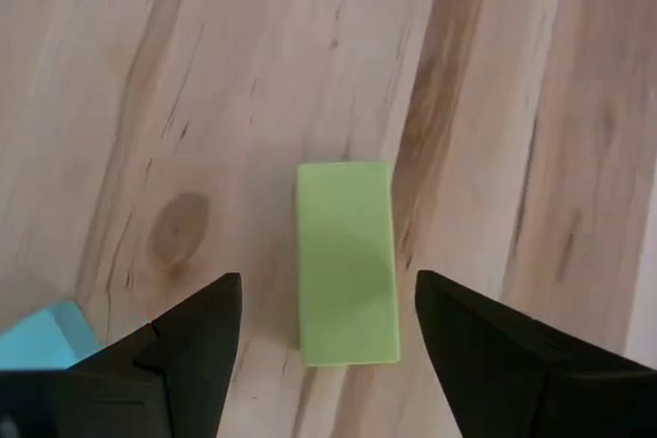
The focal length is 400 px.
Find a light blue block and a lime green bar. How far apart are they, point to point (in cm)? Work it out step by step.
Light blue block: pixel (27, 347), depth ≈ 11.6 cm
Lime green bar: pixel (348, 263), depth ≈ 11.9 cm
Offset in the image plane ≈ 9.9 cm
Depth offset = 11.9 - 11.6 = 0.3 cm
Total distance = √(offset in the image plane² + depth offset²) = √(9.9² + 0.3²) = 9.9 cm
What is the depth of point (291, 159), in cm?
13.9
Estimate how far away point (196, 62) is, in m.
0.143
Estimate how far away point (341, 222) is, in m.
0.120
